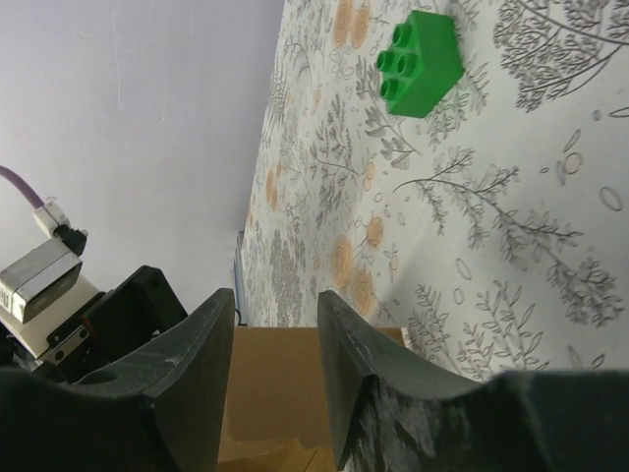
Taking pixel 584,84 as the closer one, how much farther is pixel 99,82?
(1) 0.99 metres (2) 0.45 metres
2

In terms of distance to the camera, which is greater: pixel 542,338 or pixel 478,315?
(1) pixel 542,338 (2) pixel 478,315
2

Taking pixel 498,358 as the closer one, how much farther is pixel 396,81?
(1) 0.01 metres (2) 0.03 metres (3) 0.04 metres (4) 0.02 metres
3

